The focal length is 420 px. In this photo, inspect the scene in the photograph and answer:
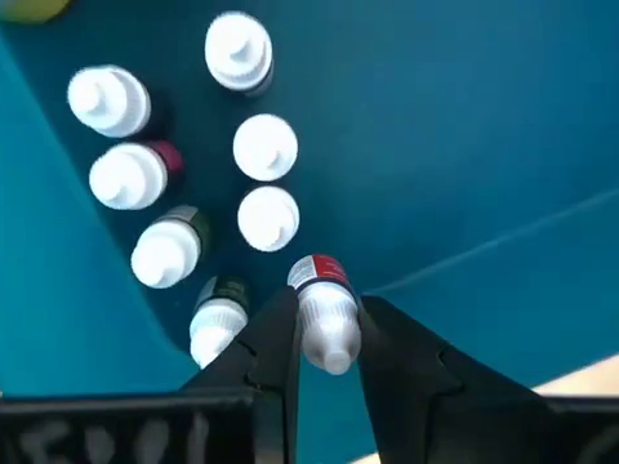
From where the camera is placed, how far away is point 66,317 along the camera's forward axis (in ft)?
0.375

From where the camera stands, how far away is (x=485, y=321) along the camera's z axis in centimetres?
12.8

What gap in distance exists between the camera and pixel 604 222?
0.154 meters

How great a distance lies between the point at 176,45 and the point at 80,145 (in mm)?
47

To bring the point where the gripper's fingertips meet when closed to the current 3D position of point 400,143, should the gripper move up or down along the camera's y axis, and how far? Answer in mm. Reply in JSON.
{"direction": "up", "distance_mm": 52}

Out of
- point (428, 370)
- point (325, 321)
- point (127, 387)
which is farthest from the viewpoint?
point (127, 387)

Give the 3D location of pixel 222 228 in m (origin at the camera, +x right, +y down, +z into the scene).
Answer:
(-0.032, -0.001, 0.152)

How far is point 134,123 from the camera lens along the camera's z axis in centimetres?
11.0

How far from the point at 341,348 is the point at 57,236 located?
94 millimetres

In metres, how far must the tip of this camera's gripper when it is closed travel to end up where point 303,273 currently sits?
0.013

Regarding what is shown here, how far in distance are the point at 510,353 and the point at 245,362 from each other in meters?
0.080

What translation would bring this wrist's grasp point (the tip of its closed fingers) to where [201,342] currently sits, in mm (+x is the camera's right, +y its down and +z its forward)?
(-37, 12, 9)

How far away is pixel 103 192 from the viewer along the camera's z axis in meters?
0.101

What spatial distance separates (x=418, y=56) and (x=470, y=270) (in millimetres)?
79

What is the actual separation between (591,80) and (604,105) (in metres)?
0.011

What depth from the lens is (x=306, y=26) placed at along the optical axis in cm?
13.9

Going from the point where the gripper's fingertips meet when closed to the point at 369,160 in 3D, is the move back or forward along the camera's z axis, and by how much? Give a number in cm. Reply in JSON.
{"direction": "forward", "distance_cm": 4.2}

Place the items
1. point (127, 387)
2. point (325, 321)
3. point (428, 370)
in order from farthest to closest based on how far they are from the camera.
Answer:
point (127, 387)
point (325, 321)
point (428, 370)

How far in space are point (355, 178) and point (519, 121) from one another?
0.063m

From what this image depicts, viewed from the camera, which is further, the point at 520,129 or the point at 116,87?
the point at 520,129

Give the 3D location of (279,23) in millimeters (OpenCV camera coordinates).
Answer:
(-10, -69, 138)

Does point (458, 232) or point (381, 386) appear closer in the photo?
point (381, 386)

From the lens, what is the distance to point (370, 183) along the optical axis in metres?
0.153

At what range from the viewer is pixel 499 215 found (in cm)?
16.1

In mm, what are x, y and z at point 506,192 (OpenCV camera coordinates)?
(74, -15, 159)

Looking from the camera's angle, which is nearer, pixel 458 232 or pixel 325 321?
pixel 325 321

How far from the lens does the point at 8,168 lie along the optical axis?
4.51 inches
